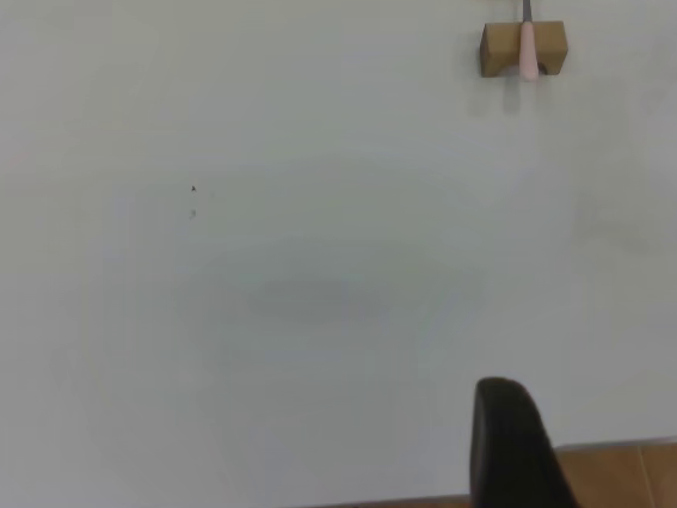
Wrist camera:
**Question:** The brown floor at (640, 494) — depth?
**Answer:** The camera is 56.0 inches from the brown floor at (640, 494).

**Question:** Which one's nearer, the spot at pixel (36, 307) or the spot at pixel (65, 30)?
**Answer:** The spot at pixel (36, 307) is closer to the camera.

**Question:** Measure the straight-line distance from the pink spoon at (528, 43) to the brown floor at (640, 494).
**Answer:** That's roughly 45.7 inches.

